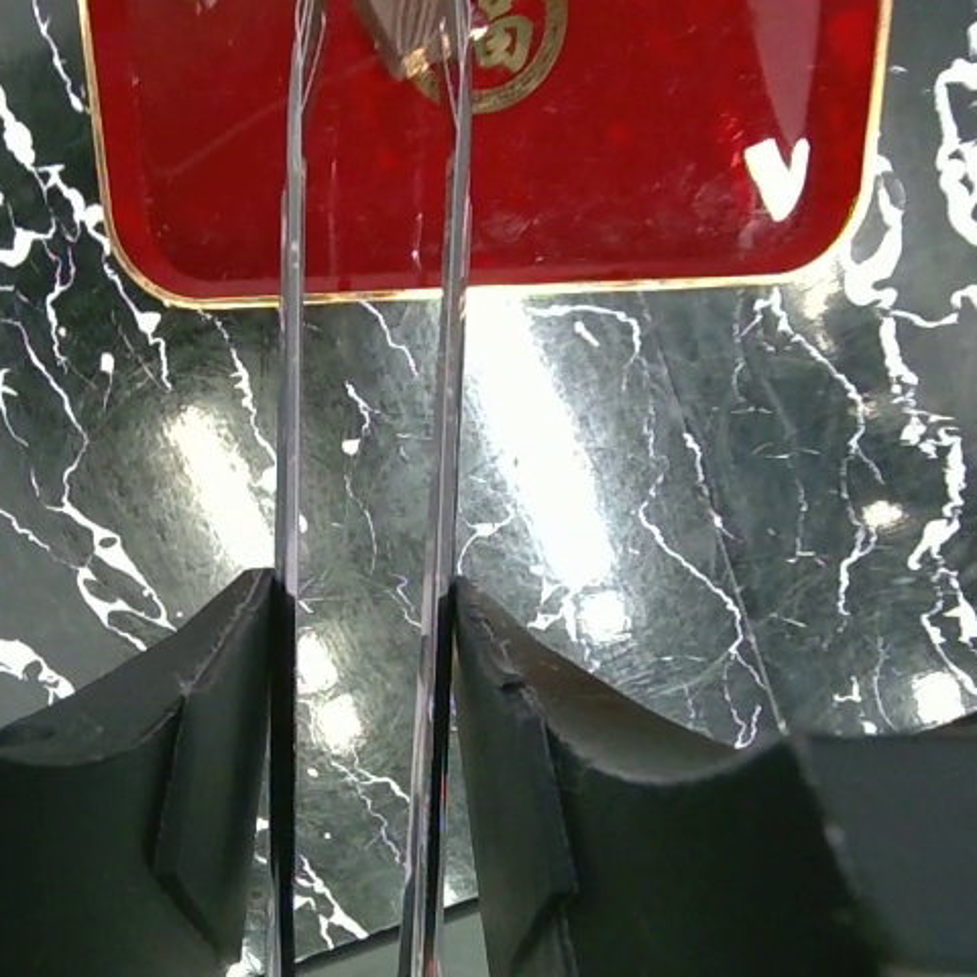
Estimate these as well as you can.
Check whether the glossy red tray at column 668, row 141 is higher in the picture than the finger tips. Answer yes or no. yes
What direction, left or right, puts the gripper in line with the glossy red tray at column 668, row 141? right
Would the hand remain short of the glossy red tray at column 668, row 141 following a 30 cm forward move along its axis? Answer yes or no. no
